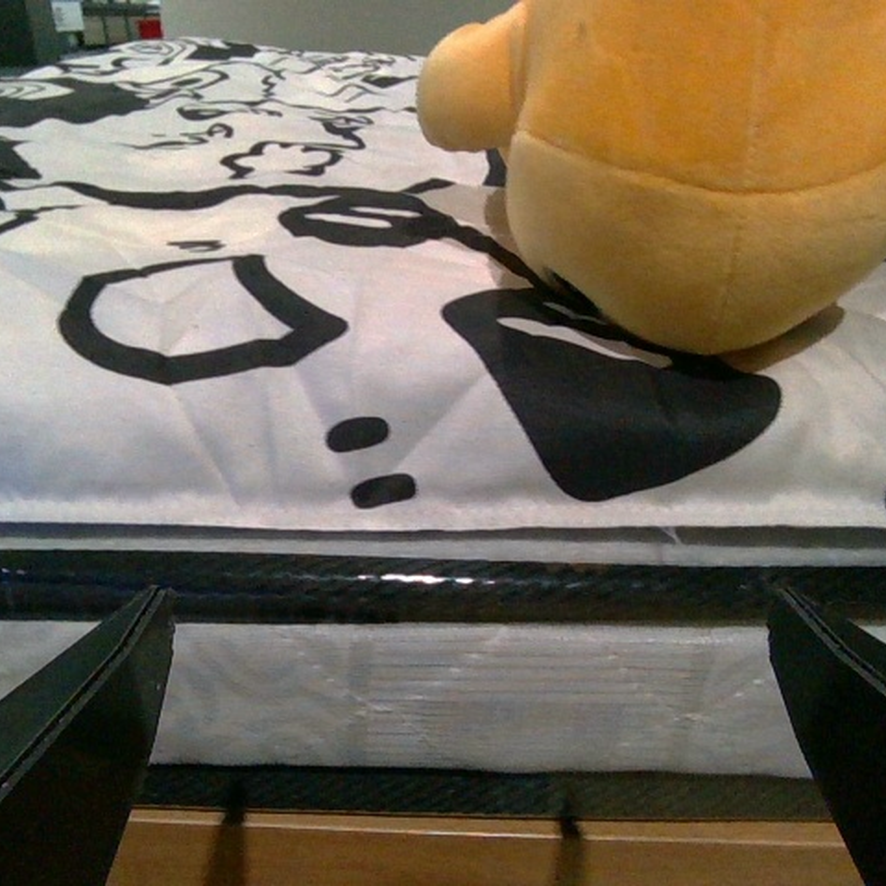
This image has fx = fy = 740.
(1) The orange-yellow plush toy vs the smooth black-and-white patterned bedspread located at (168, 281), closer to tool tip? Reply in plain English.
Solution: From the fingertips, the nearer of the orange-yellow plush toy and the smooth black-and-white patterned bedspread is the orange-yellow plush toy.
